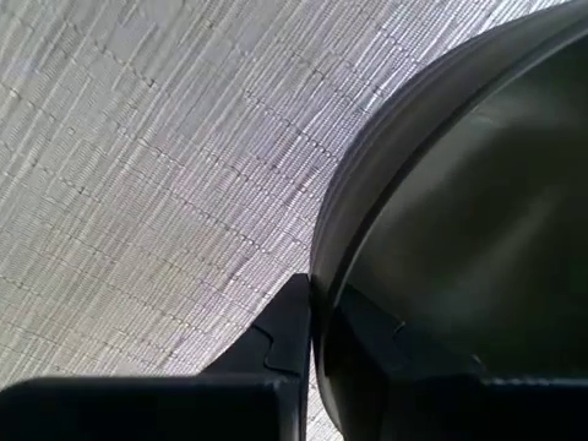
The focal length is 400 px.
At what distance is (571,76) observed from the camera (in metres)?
0.111

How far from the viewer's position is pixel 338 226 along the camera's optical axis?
0.091m

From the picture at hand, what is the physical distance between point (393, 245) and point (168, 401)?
0.343ft

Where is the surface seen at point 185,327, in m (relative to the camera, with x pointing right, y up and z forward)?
(-0.057, -0.056, 0.205)

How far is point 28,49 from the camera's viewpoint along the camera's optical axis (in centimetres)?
14.8

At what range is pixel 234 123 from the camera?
0.566 ft

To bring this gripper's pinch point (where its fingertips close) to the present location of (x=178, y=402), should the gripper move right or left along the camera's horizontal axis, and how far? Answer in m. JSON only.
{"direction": "left", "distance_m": 0.017}

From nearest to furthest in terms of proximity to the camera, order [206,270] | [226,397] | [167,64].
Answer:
1. [226,397]
2. [167,64]
3. [206,270]

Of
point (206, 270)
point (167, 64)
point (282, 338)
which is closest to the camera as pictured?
point (282, 338)

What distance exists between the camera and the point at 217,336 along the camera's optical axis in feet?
0.690

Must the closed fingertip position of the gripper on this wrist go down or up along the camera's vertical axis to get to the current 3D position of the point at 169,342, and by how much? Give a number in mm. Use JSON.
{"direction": "down", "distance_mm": 45}

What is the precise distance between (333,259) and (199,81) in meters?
0.113

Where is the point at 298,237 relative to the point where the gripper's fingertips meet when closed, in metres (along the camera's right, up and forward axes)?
(-0.005, 0.011, 0.089)

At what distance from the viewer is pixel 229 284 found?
0.659 ft

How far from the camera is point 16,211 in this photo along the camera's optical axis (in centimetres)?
16.8

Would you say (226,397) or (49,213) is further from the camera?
(49,213)

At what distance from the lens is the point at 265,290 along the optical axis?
0.676 feet

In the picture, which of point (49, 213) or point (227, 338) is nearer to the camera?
point (49, 213)

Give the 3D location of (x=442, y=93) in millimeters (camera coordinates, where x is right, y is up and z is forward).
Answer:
(31, 26, 83)

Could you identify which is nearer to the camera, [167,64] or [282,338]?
[282,338]

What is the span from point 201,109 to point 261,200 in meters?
0.049

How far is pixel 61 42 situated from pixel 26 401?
0.159 m

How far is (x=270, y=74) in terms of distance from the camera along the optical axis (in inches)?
6.63

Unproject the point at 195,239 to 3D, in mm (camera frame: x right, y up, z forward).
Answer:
(-47, -9, 189)

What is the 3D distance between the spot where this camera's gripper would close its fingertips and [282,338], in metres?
0.042

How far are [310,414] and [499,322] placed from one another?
0.143 metres

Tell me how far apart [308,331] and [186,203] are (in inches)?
4.85
